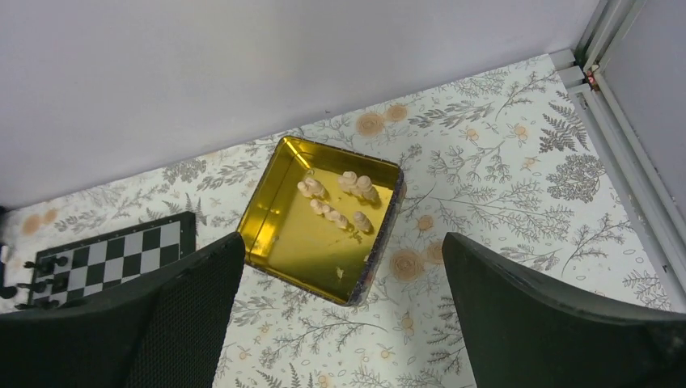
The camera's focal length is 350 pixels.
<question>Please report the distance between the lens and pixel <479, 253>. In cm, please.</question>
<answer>11.5</answer>
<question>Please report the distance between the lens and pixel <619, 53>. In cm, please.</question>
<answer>40.8</answer>
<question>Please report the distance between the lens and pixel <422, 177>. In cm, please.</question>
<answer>44.7</answer>
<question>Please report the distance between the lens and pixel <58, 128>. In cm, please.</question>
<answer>45.4</answer>
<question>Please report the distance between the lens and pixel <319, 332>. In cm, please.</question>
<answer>41.5</answer>
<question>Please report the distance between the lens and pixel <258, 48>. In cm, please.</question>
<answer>38.7</answer>
